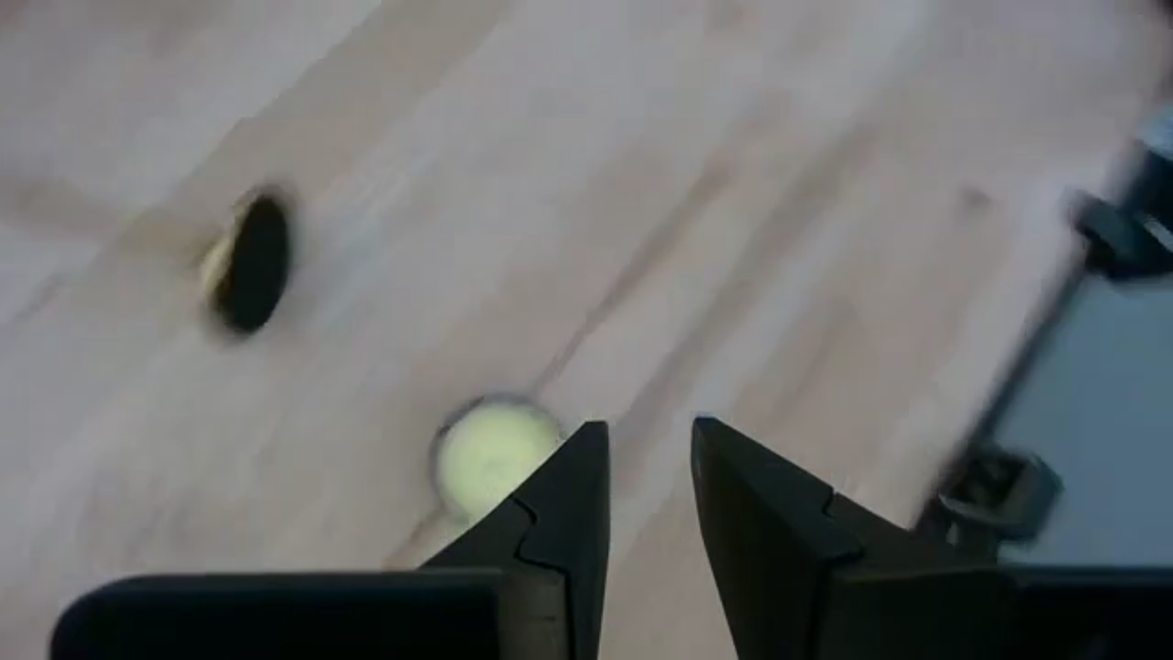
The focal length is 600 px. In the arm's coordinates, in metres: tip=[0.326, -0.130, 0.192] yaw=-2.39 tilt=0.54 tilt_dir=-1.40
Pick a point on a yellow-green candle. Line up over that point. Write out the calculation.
Yellow-green candle: at (492, 451)
Where the gripper would land: (500, 412)
Gap right in the image ≈ -0.003 m
Gap up in the image ≈ -0.018 m
Image right, in the arm's axes = (cos(yaw), sin(yaw)) = (cos(-2.39), sin(-2.39)) = (-0.731, -0.683)
Image up, in the arm's axes = (-sin(yaw), cos(yaw)) = (0.683, -0.731)
Move = gap right × image right + gap up × image up = -0.003 × (-0.731, -0.683) + (-0.018) × (0.683, -0.731) = (-0.010, 0.015) m
Target = tip + move = (0.326, -0.130) + (-0.010, 0.015) = (0.316, -0.115) m
Length of the move = √((-0.010)² + 0.015²) = 0.018 m
Lined up before moving (within 0.02 m)? 0.018 < 0.02, so yes
